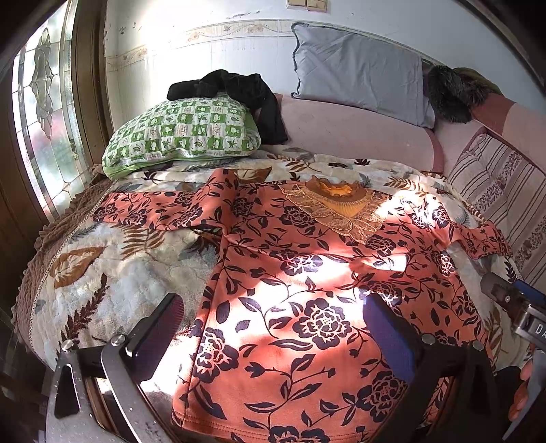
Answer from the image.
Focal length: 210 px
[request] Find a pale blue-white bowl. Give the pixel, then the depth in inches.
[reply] No pale blue-white bowl visible
[request] Tell me the distance between the camera and the leafy blanket at (112, 272).
[reply] 11.1 inches
